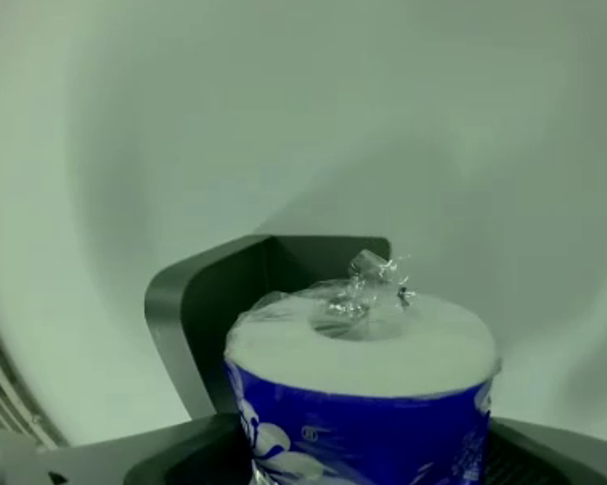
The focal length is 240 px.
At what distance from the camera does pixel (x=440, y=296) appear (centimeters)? 14.2 centimeters
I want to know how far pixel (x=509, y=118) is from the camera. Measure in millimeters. 110 millimeters
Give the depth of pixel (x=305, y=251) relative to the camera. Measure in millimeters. 165 millimeters
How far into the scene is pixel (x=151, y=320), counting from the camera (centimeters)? 9.0 centimeters
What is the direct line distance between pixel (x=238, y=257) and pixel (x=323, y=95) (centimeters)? 10.6 centimeters
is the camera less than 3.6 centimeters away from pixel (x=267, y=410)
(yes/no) No
